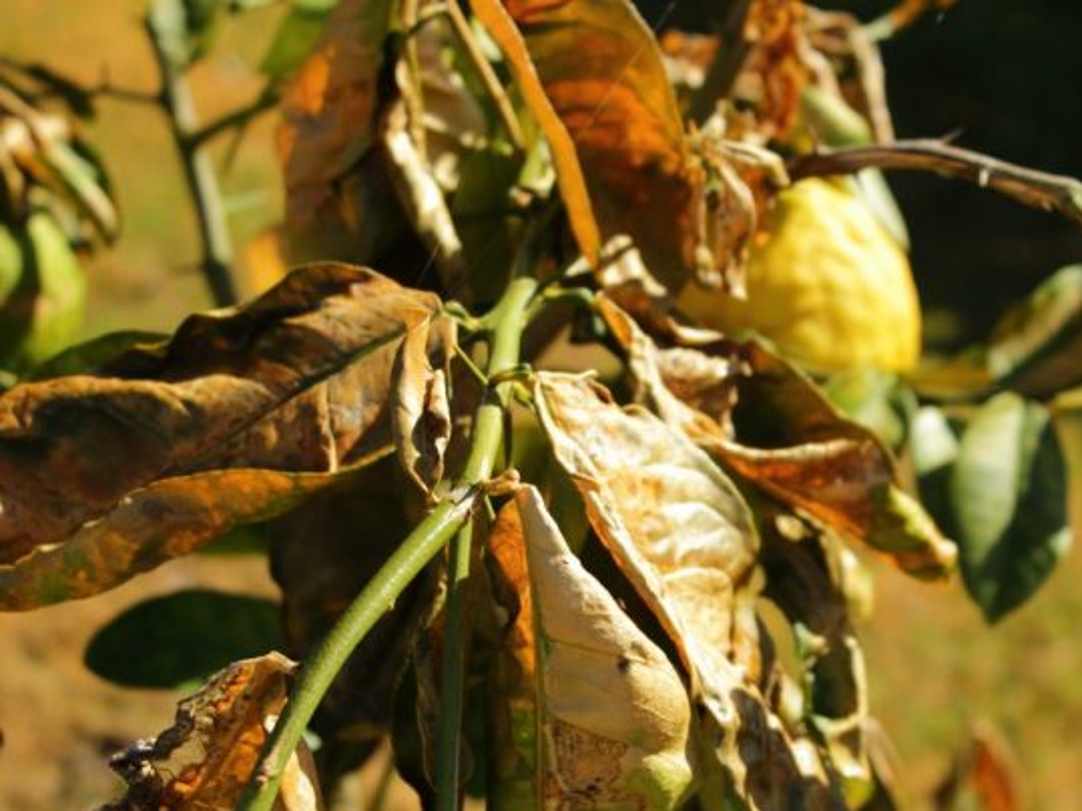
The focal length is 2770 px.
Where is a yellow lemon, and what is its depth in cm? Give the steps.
Position in the image: (822, 286)
Endpoints: (689, 286), (918, 310)
Size in pixels = √((918 - 689)² + (310 - 286)²) = 230 px
True size ≈ 6.7 cm
Distance from the camera = focal length × true size / size in pixels = 2770 × 6.7 / 230 = 80.7 cm
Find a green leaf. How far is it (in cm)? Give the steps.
Position in the image: (1008, 502)
Endpoints: (998, 619), (1012, 394)
Size in pixels = √((1012 - 998)² + (619 - 394)²) = 225 px
True size ≈ 6.2 cm
Distance from the camera = focal length × true size / size in pixels = 2770 × 6.2 / 225 = 76.3 cm
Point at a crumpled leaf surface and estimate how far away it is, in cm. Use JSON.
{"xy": [693, 591], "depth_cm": 61.0}
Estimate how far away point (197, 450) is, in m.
0.611
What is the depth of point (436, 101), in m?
0.751
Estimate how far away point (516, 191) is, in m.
0.701
